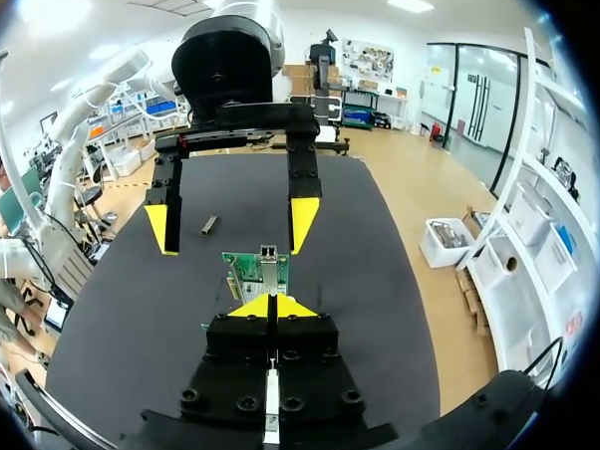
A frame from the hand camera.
<question>Find the depth of the point at (227, 206). Tell me briefly.</question>
<answer>Close to 0.49 metres.</answer>
<question>Straight-line distance, the point at (386, 129) to the point at (329, 146)? Tell me briefly.</question>
<answer>Roughly 2.14 metres in a straight line.</answer>
<question>How far away from the viewer does the point at (453, 212) sit? Tell me briefly.</question>
<answer>1.75 metres.</answer>
